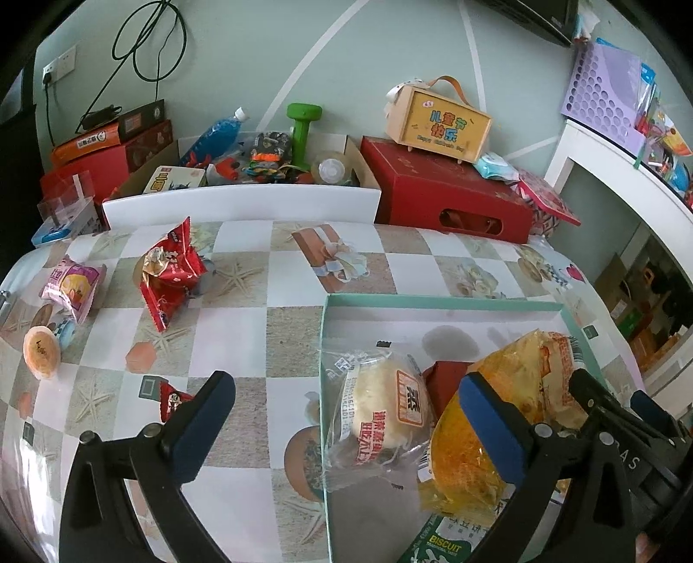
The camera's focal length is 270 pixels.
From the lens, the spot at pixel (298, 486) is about 13 cm away.
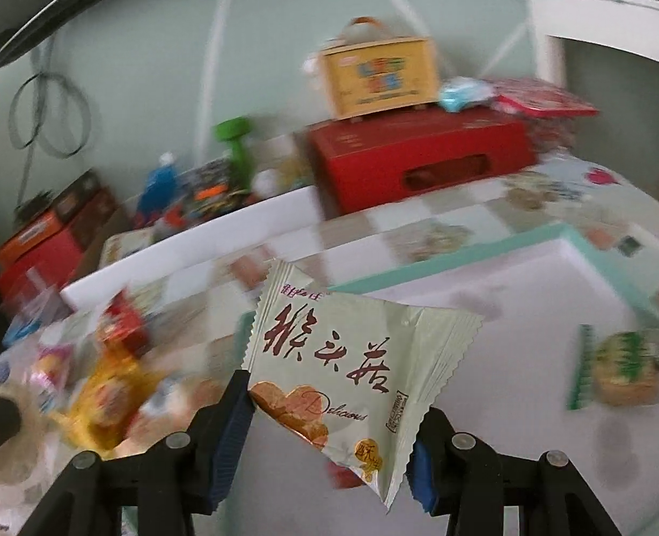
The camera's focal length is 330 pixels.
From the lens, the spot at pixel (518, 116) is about 45 cm away.
